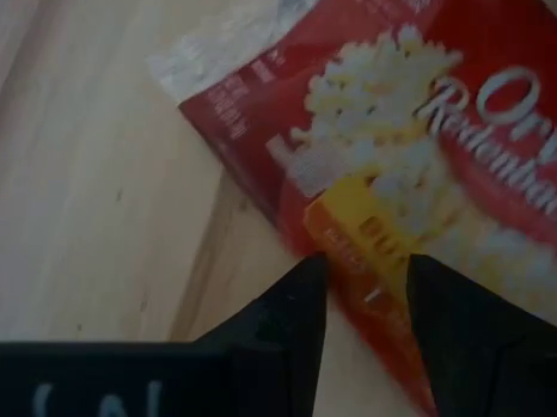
### Operator question: how far should I jog the arm left/right and up/down to center on the popcorn bag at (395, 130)?
(A) right by 0.007 meters, then down by 0.037 meters (B) right by 0.007 meters, then up by 0.037 meters
(B)

### What's the approach-axis offset to the popcorn bag from the fingertips?
0.017 meters

